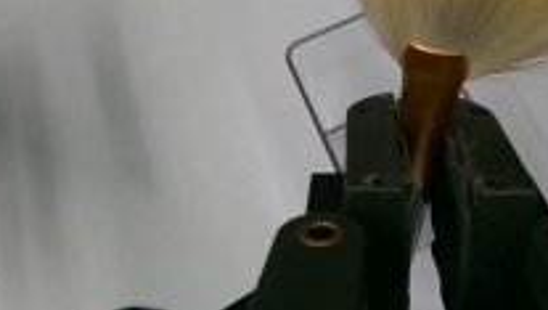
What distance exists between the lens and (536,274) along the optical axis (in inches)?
2.55

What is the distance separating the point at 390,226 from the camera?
0.250 ft

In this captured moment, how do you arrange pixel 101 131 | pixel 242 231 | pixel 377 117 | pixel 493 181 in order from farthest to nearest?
1. pixel 101 131
2. pixel 242 231
3. pixel 377 117
4. pixel 493 181

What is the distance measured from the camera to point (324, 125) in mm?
346

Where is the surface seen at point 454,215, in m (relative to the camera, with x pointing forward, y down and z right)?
(0.081, 0.009, 0.026)

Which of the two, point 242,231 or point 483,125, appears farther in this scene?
point 242,231

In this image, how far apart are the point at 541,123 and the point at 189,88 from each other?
0.218 m

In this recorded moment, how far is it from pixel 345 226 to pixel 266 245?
0.860 ft

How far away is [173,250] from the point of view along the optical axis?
344mm

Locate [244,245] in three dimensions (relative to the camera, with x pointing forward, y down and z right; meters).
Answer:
(0.334, 0.050, -0.015)

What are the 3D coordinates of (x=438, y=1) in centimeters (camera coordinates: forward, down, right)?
(7.7, -2.2, 2.3)

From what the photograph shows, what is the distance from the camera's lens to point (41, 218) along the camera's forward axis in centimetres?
37.1

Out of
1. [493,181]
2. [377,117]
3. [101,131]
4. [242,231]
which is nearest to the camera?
[493,181]

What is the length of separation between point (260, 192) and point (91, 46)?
0.163 meters

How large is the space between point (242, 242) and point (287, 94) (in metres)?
0.094

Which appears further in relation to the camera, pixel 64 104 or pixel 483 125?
pixel 64 104

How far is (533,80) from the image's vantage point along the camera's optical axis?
0.324 m

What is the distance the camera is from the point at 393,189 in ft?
0.247

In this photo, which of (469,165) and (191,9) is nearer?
(469,165)

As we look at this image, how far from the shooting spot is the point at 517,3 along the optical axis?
0.250ft

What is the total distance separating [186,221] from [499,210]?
0.289 metres

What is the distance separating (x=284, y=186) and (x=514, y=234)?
0.882ft

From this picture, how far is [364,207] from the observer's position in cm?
7.6
